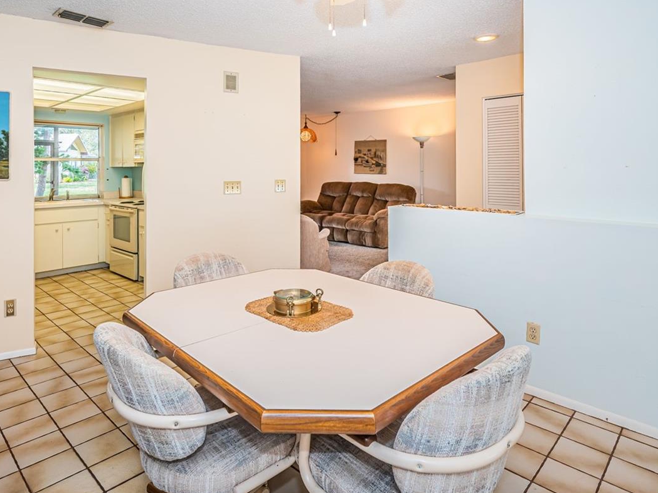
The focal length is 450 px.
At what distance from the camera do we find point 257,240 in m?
4.06

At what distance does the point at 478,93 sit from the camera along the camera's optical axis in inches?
167

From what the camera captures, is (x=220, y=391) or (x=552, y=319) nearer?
(x=220, y=391)

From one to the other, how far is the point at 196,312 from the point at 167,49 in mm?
2474

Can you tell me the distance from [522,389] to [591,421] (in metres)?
1.58

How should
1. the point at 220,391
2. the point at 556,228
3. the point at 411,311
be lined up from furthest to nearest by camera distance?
the point at 556,228
the point at 411,311
the point at 220,391

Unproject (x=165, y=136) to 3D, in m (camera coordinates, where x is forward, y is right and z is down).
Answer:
(3.45, -1.27, -0.86)

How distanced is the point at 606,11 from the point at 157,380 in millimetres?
2644

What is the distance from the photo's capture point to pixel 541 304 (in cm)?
259

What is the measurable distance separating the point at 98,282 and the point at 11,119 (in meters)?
2.58

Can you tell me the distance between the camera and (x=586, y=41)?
2329 mm

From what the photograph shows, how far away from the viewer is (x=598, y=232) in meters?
2.34

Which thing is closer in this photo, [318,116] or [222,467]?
[222,467]

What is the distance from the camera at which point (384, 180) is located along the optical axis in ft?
26.2

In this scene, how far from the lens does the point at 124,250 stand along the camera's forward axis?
5.28m

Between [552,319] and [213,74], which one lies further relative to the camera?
[213,74]

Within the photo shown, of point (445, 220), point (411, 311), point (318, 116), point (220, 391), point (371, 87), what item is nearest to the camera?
point (220, 391)

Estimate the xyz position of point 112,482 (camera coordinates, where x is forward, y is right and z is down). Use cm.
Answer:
(194, -90, 97)

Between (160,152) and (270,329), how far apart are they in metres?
2.32

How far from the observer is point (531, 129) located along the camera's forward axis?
2.57 meters

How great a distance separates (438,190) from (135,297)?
15.6 ft

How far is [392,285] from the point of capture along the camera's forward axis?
7.78 feet

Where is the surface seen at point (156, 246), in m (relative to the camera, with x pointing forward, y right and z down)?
(3.54, -1.36, -0.01)
